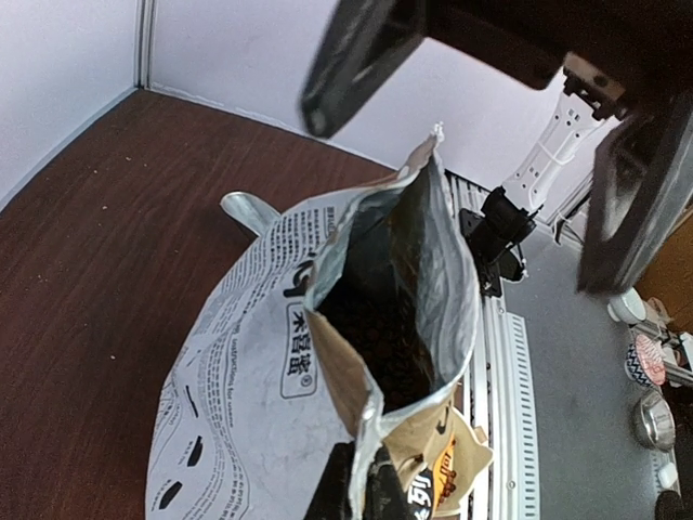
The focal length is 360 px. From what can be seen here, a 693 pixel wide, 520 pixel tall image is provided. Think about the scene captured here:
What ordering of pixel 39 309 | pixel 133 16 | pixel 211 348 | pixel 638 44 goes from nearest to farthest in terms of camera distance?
pixel 638 44, pixel 211 348, pixel 39 309, pixel 133 16

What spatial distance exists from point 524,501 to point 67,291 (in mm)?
618

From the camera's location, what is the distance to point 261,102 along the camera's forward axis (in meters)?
0.690

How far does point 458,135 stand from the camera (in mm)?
701

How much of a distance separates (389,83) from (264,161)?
0.923 feet

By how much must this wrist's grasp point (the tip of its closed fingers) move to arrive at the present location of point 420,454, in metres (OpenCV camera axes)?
(0.021, 0.008, 0.017)

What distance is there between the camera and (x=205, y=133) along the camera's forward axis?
583 millimetres

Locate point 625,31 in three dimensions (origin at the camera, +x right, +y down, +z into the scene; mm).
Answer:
(77, -68, 69)

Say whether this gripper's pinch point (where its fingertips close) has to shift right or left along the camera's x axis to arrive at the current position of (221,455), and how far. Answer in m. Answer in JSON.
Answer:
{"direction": "left", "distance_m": 0.062}

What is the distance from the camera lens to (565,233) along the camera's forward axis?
0.804 meters

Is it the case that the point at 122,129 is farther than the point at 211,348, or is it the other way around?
the point at 122,129

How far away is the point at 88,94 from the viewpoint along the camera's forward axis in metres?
0.490

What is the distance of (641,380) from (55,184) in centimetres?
107.4

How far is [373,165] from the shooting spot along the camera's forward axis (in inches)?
27.04

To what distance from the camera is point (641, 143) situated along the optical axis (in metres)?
0.084

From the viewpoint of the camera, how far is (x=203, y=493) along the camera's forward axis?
133 mm

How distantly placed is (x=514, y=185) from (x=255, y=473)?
0.492 m

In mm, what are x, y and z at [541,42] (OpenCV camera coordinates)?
(62, -76, 94)

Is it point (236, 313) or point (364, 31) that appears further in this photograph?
point (236, 313)

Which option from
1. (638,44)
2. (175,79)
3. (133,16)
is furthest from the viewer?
(175,79)

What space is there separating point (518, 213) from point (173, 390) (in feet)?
1.609

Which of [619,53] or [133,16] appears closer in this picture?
[619,53]

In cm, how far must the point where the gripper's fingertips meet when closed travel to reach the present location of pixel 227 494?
7.6

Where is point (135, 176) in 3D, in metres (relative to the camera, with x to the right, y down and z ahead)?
(-0.333, -0.144, 0.473)

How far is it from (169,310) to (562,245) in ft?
2.662

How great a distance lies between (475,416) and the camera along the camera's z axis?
0.430 meters

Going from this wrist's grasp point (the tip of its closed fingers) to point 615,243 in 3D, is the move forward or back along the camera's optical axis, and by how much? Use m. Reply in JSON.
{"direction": "back", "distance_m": 0.024}
